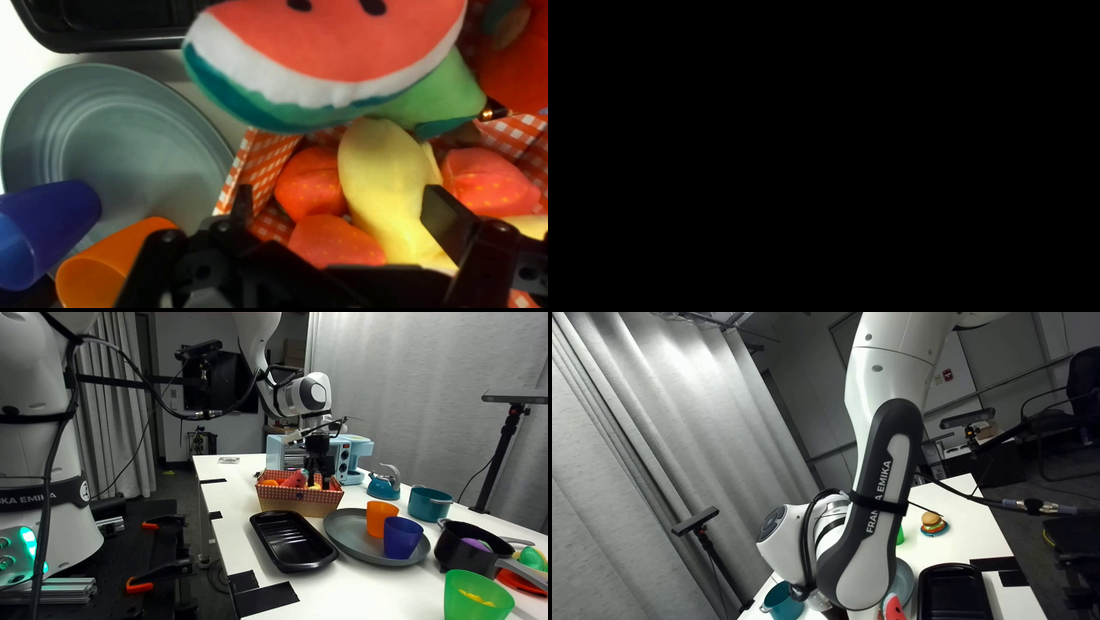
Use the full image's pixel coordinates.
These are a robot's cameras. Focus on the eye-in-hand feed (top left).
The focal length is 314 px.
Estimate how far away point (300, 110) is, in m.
0.08
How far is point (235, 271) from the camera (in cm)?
10.2
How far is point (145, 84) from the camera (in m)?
0.23
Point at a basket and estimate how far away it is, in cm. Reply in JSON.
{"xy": [267, 160], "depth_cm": 17.7}
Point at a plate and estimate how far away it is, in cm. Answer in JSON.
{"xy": [124, 141], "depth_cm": 28.1}
